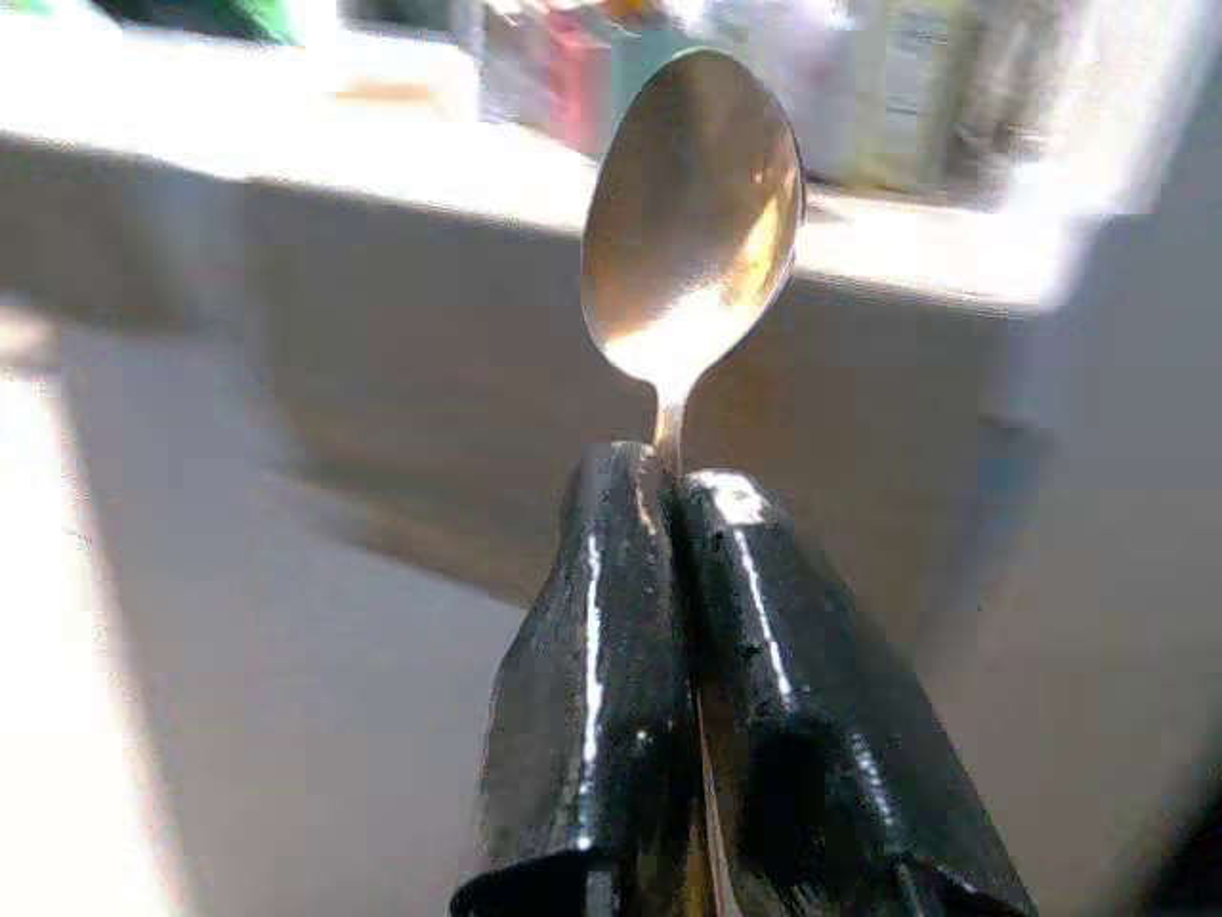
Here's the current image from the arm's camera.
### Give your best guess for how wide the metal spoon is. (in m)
Maybe 0.035 metres.

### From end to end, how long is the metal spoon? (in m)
Probably 0.055 metres.

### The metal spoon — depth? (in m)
Close to 0.126 metres.

